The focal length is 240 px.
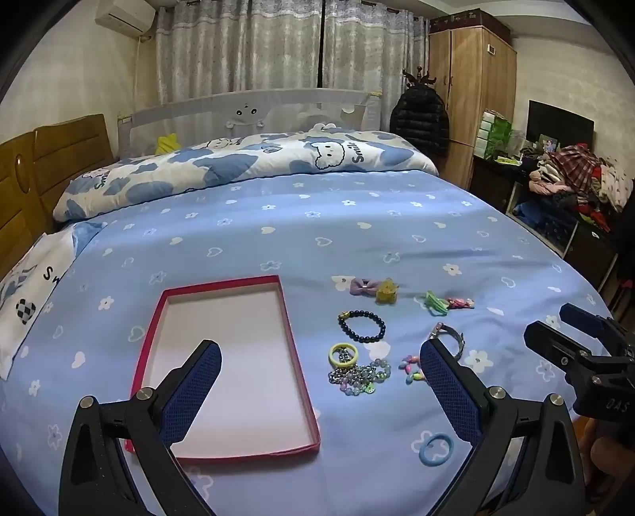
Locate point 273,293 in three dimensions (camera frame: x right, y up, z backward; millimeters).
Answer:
(-79, -35, -404)

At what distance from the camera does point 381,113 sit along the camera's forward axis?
2020 millimetres

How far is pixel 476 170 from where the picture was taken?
1.663 metres

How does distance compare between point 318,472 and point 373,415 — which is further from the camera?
point 373,415

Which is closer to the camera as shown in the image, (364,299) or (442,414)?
(442,414)

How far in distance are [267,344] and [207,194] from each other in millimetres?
720

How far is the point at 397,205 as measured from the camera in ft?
2.458

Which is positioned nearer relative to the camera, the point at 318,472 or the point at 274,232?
the point at 318,472

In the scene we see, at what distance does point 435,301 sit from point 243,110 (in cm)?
156.2

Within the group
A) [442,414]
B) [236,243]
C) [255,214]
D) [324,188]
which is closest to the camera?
[442,414]

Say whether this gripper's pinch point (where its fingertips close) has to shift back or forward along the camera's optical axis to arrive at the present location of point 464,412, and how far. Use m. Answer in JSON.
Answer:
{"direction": "back", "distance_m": 0.068}

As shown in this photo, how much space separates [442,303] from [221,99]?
1.632 m

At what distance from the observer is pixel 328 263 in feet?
1.559

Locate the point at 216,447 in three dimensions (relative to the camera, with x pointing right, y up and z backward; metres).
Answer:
(-0.110, -0.183, -0.190)

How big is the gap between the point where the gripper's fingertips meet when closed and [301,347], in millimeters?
198

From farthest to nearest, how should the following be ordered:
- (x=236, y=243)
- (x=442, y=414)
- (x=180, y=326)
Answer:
(x=236, y=243) → (x=180, y=326) → (x=442, y=414)

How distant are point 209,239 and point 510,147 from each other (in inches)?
96.74

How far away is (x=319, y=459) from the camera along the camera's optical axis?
0.621 feet

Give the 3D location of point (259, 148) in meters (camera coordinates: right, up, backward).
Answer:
(-0.280, 0.567, -0.993)

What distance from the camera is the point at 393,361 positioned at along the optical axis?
29.4 centimetres

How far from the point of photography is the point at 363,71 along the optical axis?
1.738 meters

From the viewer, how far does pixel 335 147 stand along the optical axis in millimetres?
1034

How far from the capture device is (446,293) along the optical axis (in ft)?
1.329

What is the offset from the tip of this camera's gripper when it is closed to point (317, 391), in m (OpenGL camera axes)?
(-0.004, -0.103, -0.128)

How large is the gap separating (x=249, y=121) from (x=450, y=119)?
5.852 ft

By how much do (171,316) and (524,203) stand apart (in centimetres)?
214.3

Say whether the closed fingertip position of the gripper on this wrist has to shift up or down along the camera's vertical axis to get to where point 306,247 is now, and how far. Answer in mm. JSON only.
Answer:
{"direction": "up", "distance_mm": 89}
